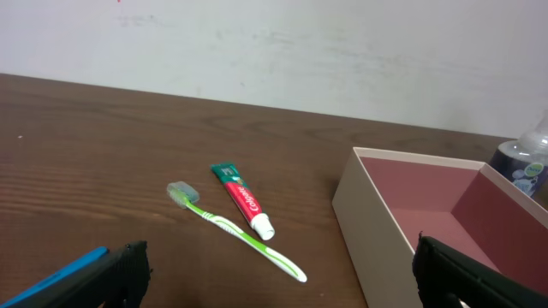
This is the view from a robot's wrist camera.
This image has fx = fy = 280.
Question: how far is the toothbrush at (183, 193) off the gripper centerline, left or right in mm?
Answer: Left by 108 mm.

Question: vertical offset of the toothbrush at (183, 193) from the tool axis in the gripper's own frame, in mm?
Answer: Down by 112 mm.

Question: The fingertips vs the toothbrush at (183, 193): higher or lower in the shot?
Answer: Lower.

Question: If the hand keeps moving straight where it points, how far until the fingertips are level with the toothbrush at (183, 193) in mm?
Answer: Approximately 201 mm.

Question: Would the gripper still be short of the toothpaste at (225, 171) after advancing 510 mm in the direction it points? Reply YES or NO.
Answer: NO.

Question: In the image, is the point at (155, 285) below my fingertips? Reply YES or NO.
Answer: YES.

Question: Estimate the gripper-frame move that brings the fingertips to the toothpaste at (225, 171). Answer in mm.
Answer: Left by 68 mm / down by 114 mm / forward by 257 mm.

